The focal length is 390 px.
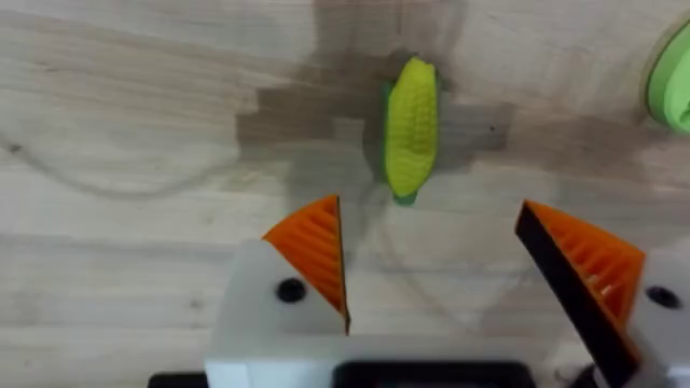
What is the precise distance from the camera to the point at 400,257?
1.075ft

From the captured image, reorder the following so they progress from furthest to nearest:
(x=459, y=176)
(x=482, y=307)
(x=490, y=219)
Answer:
(x=482, y=307) > (x=490, y=219) > (x=459, y=176)

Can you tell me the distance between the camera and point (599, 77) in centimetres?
26.9

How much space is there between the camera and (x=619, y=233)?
360 mm

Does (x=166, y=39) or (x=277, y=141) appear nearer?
(x=166, y=39)

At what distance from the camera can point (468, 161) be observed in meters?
0.287

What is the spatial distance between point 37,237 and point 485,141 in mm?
313

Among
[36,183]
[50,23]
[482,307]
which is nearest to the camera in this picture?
[50,23]

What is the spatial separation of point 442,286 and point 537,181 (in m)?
0.122

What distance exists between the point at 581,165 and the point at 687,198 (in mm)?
130

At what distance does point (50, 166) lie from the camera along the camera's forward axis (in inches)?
9.30

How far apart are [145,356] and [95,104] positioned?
0.739 feet

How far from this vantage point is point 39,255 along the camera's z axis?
0.268m

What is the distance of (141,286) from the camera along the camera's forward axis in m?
0.297

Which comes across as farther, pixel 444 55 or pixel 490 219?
pixel 490 219

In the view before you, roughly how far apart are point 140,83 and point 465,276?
0.295m

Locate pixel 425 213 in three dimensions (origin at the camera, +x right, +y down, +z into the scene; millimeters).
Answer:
(65, 12, 307)

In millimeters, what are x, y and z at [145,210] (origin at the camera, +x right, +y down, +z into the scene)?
(-132, 9, 263)

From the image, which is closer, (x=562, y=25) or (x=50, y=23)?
(x=50, y=23)

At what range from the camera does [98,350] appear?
0.326m

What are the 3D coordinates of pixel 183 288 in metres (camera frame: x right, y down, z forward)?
(-0.123, 0.070, 0.305)

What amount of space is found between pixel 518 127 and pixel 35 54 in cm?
29.6

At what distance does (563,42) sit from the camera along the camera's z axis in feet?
0.824
